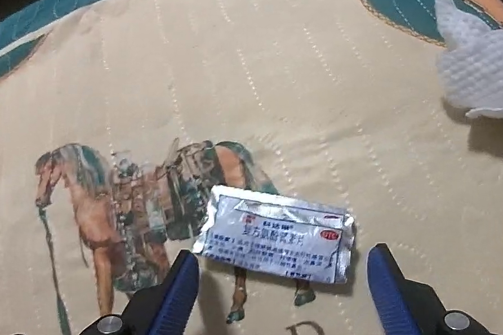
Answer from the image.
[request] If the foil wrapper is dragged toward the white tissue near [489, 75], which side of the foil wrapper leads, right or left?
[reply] Right.
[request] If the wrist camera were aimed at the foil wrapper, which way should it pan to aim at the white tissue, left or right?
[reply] Right.
